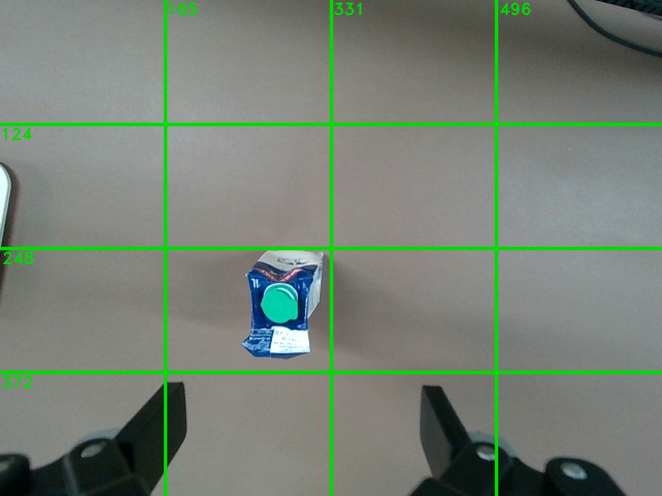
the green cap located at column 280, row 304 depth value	33.5 cm.
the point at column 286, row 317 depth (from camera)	34.0 cm.
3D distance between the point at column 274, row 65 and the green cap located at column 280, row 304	34.0 cm.
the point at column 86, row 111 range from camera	52.7 cm.
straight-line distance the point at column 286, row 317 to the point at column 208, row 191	27.0 cm.
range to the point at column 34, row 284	55.3 cm.
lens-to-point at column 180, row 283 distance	55.0 cm.
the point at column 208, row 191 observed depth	53.6 cm.
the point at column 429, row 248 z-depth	54.0 cm.
